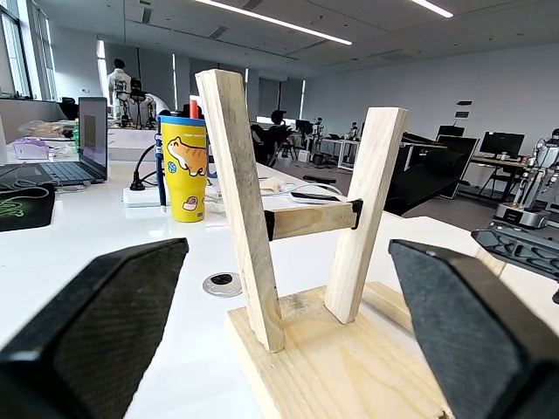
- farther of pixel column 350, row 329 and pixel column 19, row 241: pixel column 19, row 241
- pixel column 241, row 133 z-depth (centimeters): 17.1
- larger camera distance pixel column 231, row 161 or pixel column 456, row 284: pixel column 231, row 161
